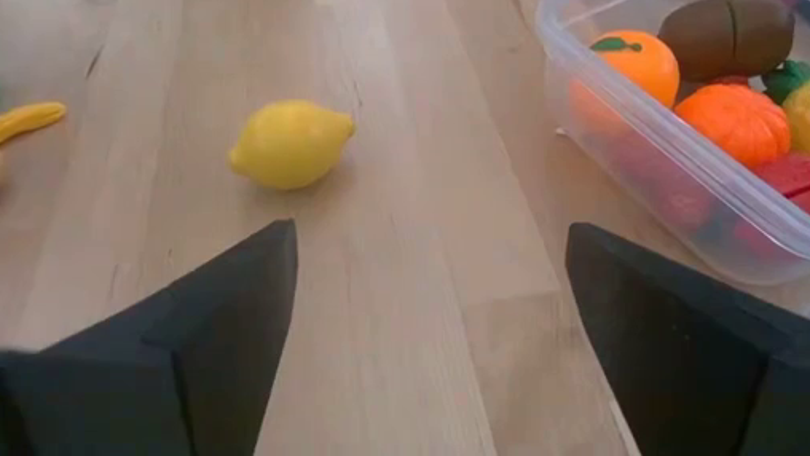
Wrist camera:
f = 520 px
If a finger tracing straight across the picture must touch the yellow toy lemon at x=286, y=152 before the tupperware, does it start from the left or right?
A) right
B) left
Answer: B) left
If the gripper and the tupperware were listed in the camera's left-to-right order, would the tupperware come first?
A) yes
B) no
Answer: B) no
Sweeping upward from the bottom border of the picture, would the tupperware be reached after the yellow toy lemon?
A) yes
B) no
Answer: B) no
Suppose a hand presses on the camera-view left side of the yellow toy lemon and shoves it sideways; will the yellow toy lemon go toward the gripper or away from the gripper?
A) away from the gripper
B) toward the gripper
Answer: B) toward the gripper
